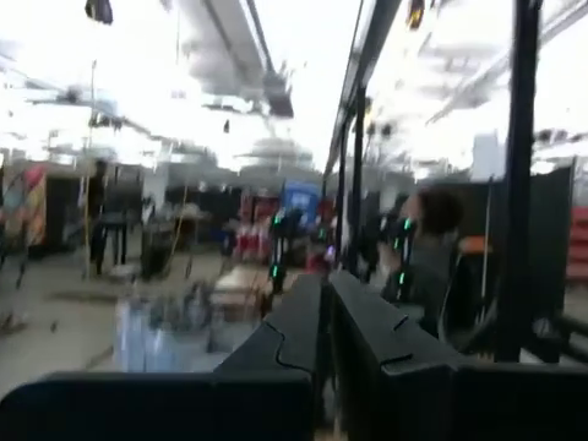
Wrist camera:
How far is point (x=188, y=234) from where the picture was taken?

556.1 centimetres.

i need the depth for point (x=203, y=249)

556.5 centimetres.

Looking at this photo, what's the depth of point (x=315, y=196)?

348.3 centimetres.

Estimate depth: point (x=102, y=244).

569.2 centimetres.

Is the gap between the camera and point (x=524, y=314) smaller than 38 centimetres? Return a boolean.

False

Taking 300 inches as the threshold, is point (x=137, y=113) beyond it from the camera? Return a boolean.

False

